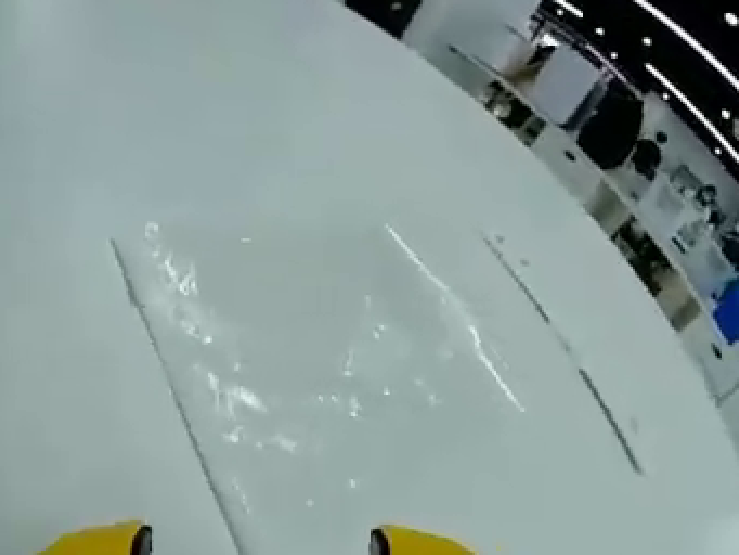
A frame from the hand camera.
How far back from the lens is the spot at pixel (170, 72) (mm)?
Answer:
Approximately 363 mm
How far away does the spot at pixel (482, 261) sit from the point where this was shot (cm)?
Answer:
Approximately 41 cm
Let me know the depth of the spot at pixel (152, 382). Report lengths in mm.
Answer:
Approximately 165 mm
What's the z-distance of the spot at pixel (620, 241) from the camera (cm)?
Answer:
Approximately 457 cm
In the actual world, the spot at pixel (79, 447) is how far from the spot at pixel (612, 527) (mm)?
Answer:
Approximately 352 mm
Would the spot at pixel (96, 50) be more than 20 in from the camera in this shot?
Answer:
No
